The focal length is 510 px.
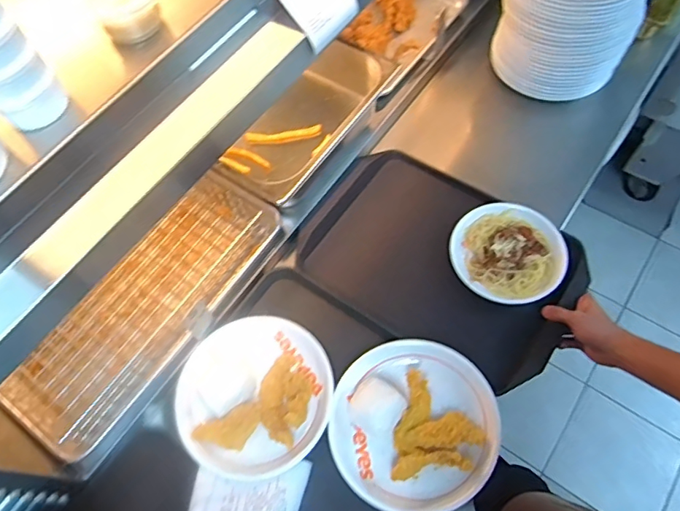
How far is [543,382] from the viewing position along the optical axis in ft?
4.897

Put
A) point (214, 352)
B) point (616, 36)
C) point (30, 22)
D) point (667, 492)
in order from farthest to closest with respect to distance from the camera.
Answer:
1. point (667, 492)
2. point (616, 36)
3. point (214, 352)
4. point (30, 22)

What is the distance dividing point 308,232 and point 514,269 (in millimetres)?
331

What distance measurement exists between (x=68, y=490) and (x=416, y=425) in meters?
0.455

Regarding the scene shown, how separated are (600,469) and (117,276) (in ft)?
4.370

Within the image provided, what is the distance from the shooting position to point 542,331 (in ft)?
2.425

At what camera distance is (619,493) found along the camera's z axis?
1356 millimetres

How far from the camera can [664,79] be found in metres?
1.373

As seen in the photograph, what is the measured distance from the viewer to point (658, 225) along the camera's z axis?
5.480 ft

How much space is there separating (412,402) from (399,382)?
34 millimetres

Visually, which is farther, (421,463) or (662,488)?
(662,488)

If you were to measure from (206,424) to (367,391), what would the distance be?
22.4 cm

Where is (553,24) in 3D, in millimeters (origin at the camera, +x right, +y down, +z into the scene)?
(345, -373, 824)

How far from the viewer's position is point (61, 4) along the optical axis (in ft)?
1.756

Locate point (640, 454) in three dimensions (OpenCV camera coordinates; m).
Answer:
(0.828, 0.549, 1.405)

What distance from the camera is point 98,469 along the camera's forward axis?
2.257ft

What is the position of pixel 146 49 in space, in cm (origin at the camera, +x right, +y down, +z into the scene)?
(-17.9, -19.0, 47.1)

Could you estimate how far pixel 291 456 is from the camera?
68.6 centimetres

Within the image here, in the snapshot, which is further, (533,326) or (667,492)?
(667,492)

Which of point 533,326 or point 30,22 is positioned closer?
point 30,22

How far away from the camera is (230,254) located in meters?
0.786

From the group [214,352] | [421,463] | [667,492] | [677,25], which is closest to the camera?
[421,463]
